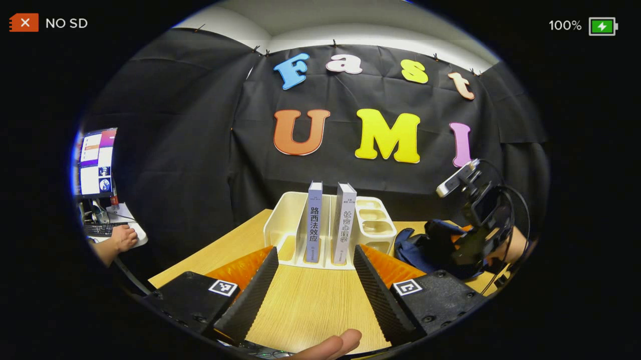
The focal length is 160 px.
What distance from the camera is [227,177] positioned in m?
0.826

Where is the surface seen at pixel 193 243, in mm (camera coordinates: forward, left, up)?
(615, 694, -381)

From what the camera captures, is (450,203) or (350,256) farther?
(450,203)

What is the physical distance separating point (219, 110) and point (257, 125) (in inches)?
10.23

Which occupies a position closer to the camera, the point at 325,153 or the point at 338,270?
the point at 338,270

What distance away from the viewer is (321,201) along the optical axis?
1.221ft

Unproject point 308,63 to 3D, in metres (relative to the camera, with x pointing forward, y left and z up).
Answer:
(0.723, 0.068, 0.827)

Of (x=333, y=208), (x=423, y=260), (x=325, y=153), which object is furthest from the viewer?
(x=325, y=153)

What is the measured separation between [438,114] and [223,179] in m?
1.297

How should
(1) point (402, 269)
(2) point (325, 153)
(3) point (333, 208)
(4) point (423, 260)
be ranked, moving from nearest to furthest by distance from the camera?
(1) point (402, 269)
(4) point (423, 260)
(3) point (333, 208)
(2) point (325, 153)

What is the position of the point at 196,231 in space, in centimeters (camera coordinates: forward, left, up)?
(64.7, 67.1, -30.7)

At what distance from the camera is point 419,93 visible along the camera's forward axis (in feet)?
2.160

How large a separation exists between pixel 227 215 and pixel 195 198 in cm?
24.8

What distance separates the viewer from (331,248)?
0.477 meters

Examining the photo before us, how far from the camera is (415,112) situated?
686 mm

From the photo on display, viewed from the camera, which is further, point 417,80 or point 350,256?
point 417,80

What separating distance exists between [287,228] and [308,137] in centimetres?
51.6

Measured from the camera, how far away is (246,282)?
76mm

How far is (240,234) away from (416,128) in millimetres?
995

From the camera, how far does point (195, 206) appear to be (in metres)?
0.648

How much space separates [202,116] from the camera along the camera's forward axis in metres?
0.605

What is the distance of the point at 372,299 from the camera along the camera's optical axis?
0.250 ft

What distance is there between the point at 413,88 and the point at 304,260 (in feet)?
3.584
